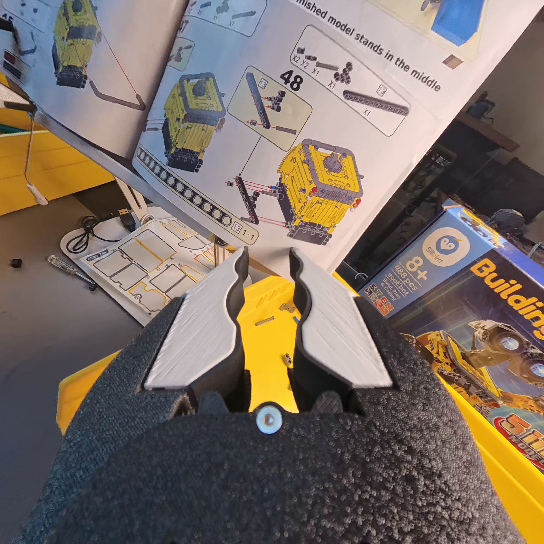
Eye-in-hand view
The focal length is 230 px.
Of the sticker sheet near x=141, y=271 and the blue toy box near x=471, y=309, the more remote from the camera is the sticker sheet.
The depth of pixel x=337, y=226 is 5.7 inches.
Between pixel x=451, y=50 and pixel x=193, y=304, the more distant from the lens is pixel x=451, y=50.
